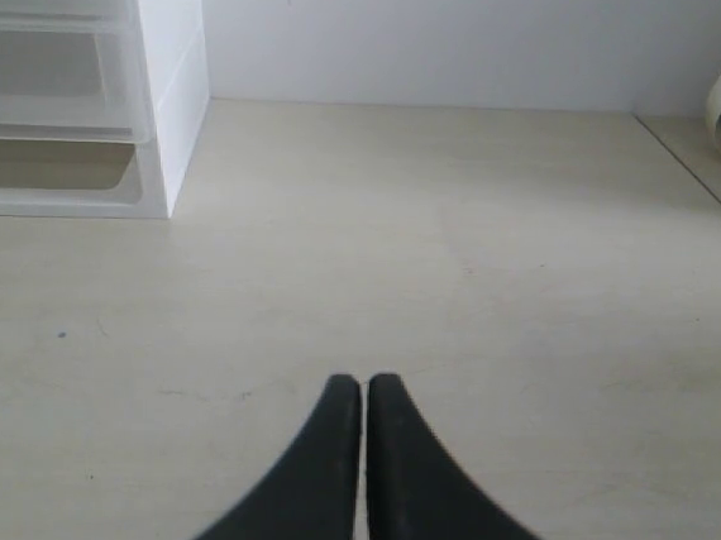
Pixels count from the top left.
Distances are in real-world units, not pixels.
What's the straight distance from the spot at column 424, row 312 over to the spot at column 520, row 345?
6.2cm

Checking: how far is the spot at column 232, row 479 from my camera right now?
29.4cm

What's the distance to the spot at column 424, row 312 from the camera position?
39.4cm

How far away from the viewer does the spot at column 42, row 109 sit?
42.1cm

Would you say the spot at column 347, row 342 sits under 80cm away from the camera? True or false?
True

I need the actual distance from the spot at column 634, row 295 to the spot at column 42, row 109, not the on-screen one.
41.6cm

